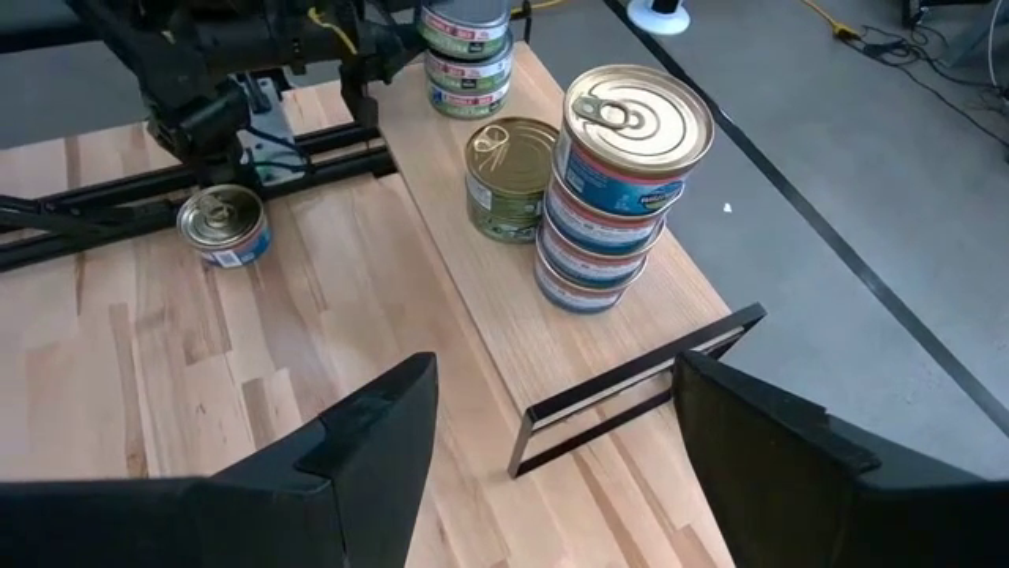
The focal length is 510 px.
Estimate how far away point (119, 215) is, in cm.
55.5
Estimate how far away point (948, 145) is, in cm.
219.6
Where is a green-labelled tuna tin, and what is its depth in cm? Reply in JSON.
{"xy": [464, 76], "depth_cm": 46.8}
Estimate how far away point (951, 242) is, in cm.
190.0
